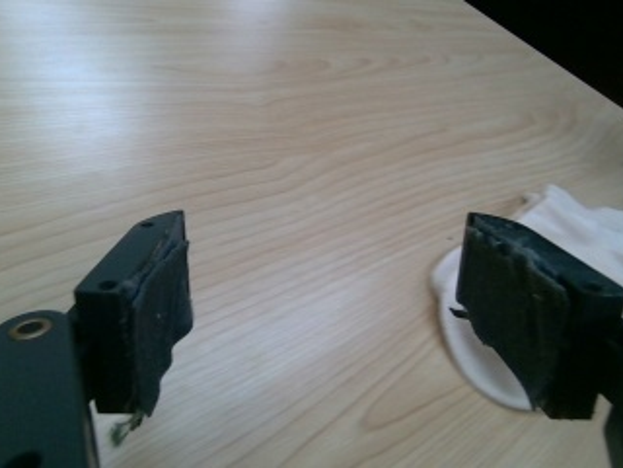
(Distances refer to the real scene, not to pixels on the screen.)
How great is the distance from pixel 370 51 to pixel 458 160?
143mm

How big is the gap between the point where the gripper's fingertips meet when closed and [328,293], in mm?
71

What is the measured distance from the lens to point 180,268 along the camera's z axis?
0.09 metres

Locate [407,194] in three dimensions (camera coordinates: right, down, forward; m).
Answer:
(0.056, -0.023, 0.252)

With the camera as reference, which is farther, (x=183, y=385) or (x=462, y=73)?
(x=462, y=73)

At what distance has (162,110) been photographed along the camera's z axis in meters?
0.22

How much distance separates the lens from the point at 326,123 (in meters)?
0.27

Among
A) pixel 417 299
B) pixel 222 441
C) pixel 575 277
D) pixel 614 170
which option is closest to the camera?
pixel 575 277

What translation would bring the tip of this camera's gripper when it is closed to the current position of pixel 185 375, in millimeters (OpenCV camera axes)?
(-43, 39, 24)

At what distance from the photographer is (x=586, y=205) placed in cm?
32.2

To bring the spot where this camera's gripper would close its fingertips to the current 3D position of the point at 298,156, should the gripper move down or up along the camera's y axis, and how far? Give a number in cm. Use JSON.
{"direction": "up", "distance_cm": 5.1}

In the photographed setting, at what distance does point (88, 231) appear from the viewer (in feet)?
0.52

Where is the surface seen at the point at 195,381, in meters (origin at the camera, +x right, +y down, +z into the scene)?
(-0.039, 0.049, 0.138)

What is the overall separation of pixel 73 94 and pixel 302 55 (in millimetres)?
177

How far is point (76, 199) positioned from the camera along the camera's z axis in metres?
0.17

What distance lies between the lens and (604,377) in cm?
7.4

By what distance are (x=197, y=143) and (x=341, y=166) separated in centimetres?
8.3

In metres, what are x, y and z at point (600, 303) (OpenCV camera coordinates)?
(0.046, 0.011, 0.070)

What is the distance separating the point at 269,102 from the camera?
26.6 centimetres

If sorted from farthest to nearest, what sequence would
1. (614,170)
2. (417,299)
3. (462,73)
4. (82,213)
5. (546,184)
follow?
(462,73) > (614,170) > (546,184) > (417,299) > (82,213)

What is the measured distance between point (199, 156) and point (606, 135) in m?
0.42

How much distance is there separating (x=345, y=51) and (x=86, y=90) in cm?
22.0

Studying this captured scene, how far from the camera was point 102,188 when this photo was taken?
0.17 metres

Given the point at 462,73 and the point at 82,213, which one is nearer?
the point at 82,213

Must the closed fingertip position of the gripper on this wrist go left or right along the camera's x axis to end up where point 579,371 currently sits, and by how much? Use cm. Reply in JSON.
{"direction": "right", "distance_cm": 4.4}

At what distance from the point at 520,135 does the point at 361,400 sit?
30.1cm
